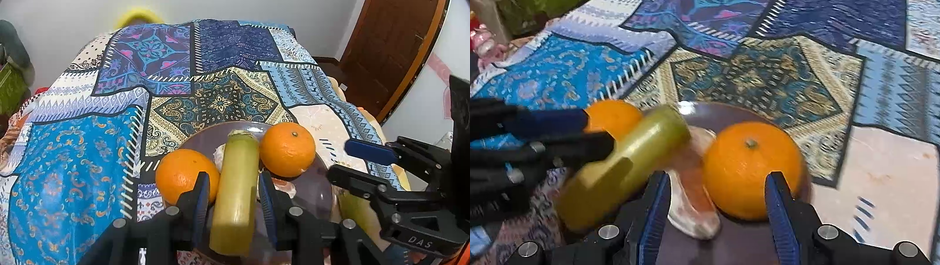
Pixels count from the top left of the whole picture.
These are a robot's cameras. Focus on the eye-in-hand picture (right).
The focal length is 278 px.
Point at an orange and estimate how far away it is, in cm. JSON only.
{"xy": [751, 165], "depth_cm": 16.2}
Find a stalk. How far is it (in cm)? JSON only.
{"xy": [630, 161], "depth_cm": 17.4}
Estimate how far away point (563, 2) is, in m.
1.252
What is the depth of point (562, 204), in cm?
15.8
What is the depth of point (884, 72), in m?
0.279
